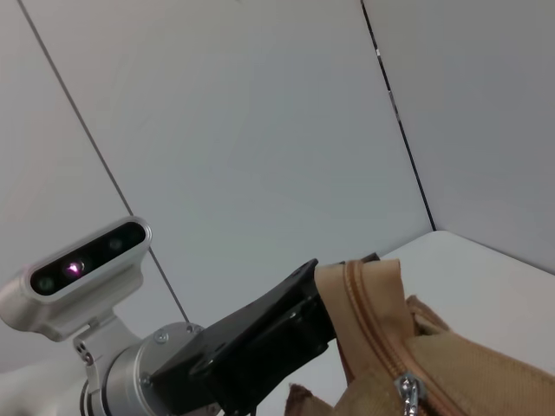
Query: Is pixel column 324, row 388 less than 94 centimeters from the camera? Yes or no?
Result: Yes
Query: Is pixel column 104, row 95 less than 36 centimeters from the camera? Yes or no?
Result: No
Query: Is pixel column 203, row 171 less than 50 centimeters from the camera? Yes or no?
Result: No
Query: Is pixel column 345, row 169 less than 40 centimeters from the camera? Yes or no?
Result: No
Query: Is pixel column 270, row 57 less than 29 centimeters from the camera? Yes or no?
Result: No
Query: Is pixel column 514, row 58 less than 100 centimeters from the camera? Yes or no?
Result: Yes
